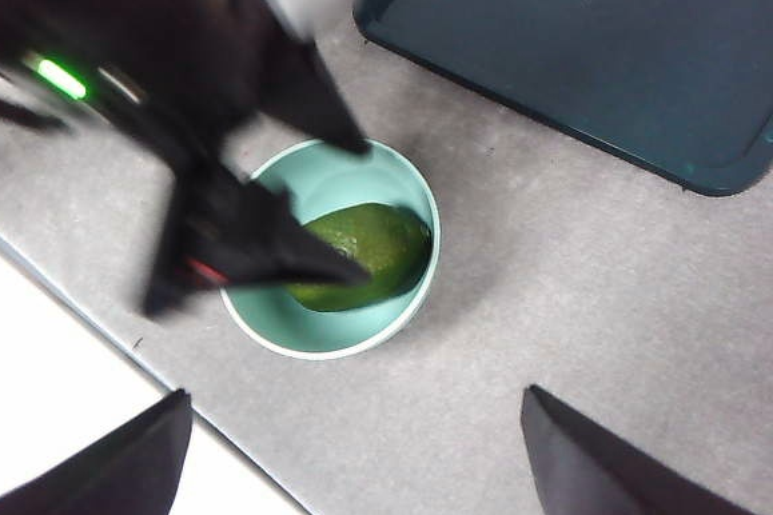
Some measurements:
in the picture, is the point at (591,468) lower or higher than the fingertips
lower
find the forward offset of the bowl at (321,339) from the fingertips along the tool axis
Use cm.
18.0 cm
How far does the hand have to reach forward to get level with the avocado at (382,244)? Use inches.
7.2 in
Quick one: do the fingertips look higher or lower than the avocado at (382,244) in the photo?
lower
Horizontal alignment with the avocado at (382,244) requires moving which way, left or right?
right
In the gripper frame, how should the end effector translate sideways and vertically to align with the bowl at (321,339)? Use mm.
left 19 mm, then down 82 mm
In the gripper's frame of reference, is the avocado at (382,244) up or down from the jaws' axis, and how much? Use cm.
down 2.9 cm
